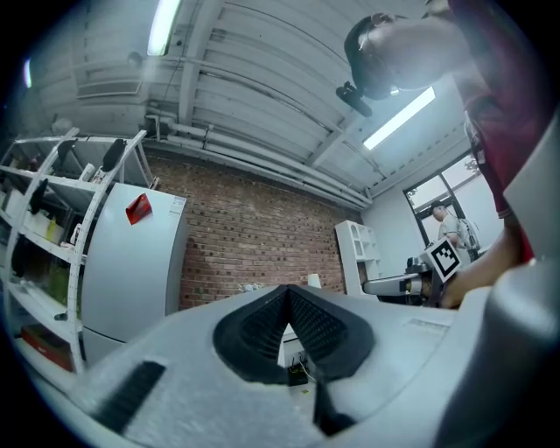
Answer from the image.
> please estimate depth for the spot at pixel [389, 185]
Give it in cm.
241.6 centimetres
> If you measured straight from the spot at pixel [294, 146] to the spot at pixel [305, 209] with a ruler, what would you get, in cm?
101.4 centimetres
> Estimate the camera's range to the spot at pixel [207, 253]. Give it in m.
1.170 metres
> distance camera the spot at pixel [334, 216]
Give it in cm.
246.4 centimetres
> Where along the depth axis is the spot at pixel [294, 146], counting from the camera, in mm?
1880 millimetres
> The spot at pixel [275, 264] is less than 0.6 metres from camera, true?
no
